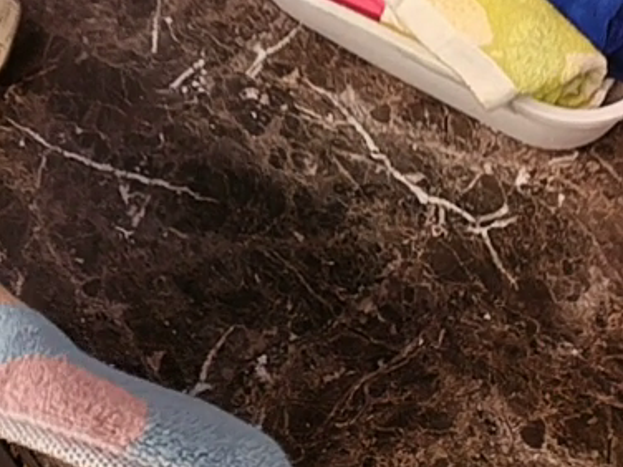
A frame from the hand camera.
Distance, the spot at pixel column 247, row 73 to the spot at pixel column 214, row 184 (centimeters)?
10.6 cm
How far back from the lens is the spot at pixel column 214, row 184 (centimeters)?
42.7 cm
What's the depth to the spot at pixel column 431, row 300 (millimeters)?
355 mm
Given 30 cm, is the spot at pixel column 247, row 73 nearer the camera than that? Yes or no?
no
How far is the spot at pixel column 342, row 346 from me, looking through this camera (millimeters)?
357 mm
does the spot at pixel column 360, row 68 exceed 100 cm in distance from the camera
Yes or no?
no
